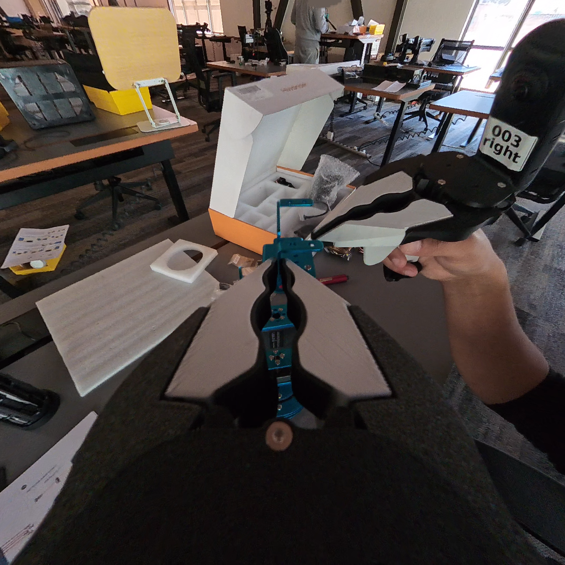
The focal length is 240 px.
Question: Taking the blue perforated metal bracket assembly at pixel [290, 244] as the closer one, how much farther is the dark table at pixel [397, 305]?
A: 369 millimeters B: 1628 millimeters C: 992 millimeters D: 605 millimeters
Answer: A

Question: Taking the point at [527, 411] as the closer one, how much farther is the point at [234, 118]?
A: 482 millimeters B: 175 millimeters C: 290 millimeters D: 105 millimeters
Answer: D

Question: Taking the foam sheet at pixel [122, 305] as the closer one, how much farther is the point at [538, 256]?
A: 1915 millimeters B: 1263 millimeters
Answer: B

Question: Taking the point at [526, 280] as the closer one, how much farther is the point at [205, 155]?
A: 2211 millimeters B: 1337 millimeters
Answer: B

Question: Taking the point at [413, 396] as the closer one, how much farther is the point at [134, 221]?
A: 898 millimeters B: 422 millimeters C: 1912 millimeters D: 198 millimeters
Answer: C

